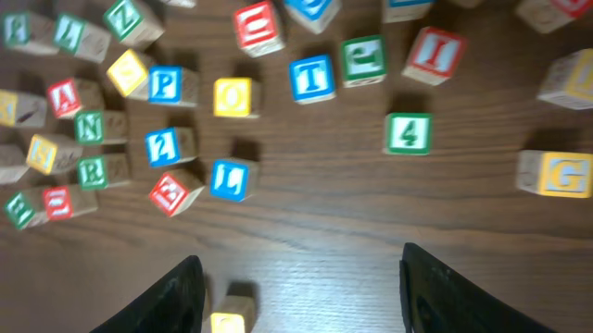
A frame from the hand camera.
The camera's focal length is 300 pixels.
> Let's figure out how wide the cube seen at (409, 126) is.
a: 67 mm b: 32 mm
b
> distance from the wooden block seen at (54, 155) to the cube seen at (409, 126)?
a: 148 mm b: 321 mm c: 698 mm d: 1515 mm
b
